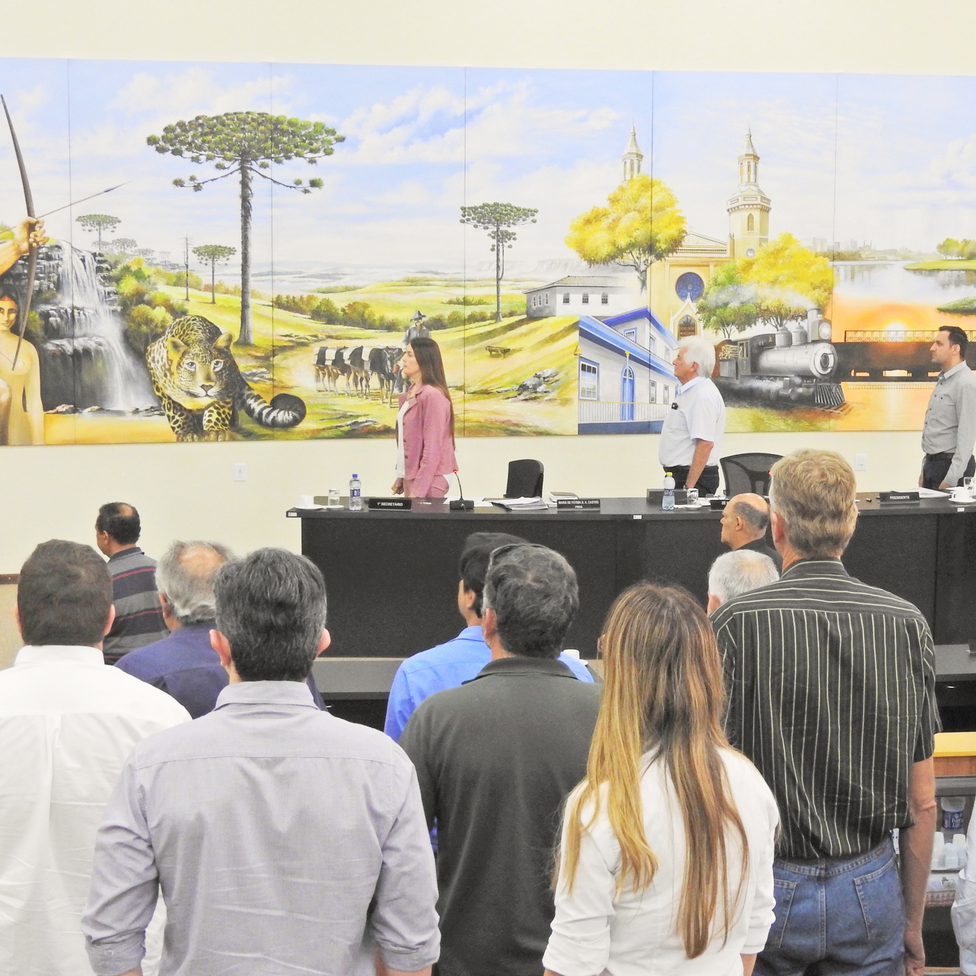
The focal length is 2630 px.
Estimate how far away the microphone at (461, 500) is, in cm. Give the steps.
Opposite edges: (456, 472), (455, 511)
Actual size parallel to the image plane ~ 22.0 cm
Size in the image = sqrt((456 - 455)**2 + (511 - 472)**2) = 39 px
Depth = focal length * actual size / size in the image = 2630 * 22.0 / 39 = 1483.6 cm
